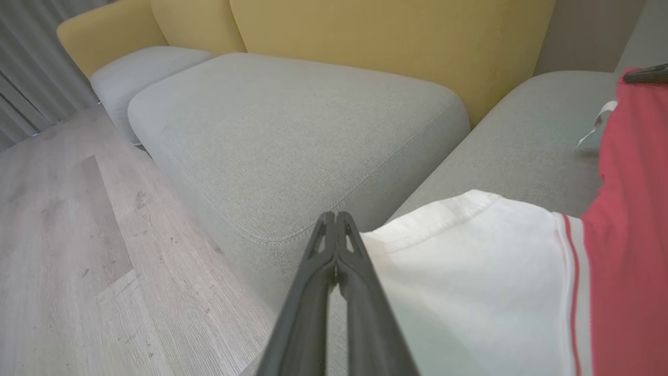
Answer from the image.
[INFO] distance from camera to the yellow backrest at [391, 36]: 62.1 cm
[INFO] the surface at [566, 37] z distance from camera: 61.4 cm
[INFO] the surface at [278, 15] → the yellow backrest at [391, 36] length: 48.2 cm
